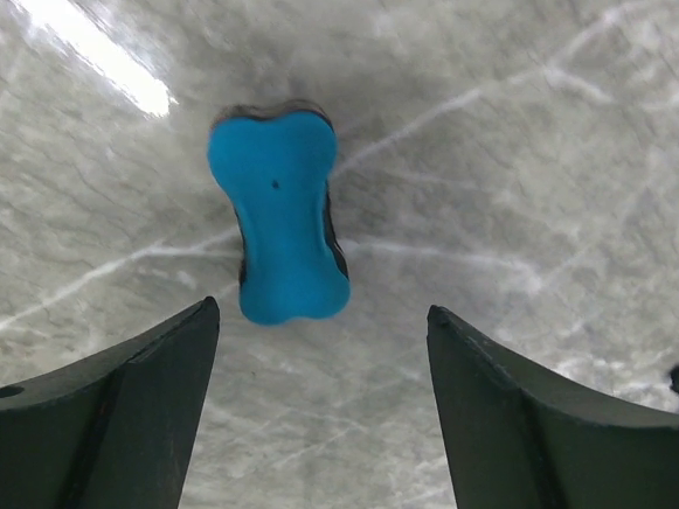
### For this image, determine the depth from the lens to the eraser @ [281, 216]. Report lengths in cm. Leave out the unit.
14

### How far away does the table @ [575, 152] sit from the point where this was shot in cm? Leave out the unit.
16

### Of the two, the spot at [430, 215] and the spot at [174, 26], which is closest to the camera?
spot at [174, 26]

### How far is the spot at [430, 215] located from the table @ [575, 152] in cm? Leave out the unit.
6

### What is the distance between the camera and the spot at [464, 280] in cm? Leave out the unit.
19

